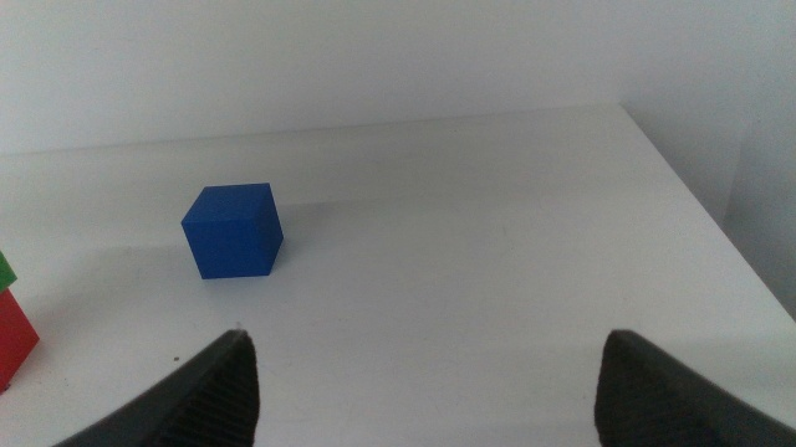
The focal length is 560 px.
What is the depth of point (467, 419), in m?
0.292
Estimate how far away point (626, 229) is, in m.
0.426
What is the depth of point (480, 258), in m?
0.412
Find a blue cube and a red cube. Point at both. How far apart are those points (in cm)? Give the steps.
Blue cube: pixel (233, 232), depth: about 39.5 cm
Red cube: pixel (14, 335), depth: about 35.4 cm
Difference across the image: about 14.1 cm
Depth difference = 39.5 - 35.4 = 4.1 cm
Straight-line distance = sqrt(difference across the image^2 + depth difference^2) = sqrt(14.1^2 + 4.1^2) = 14.7 cm
